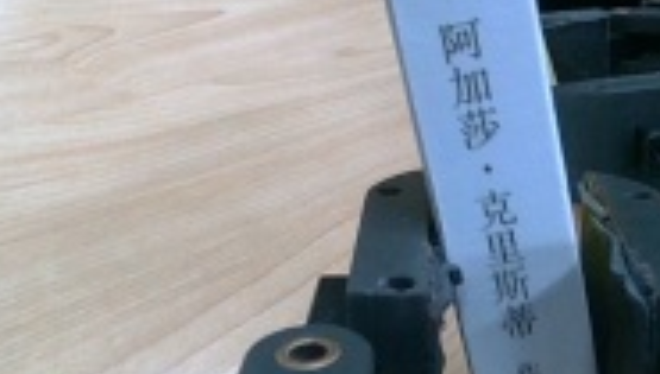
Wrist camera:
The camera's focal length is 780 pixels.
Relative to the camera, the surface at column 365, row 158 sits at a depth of 36.8 cm.
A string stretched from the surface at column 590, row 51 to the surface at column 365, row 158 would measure 16.3 cm.
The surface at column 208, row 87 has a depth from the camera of 37.1 cm.
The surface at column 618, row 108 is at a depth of 14.4 cm.
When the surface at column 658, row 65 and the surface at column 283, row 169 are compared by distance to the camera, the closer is the surface at column 658, row 65.
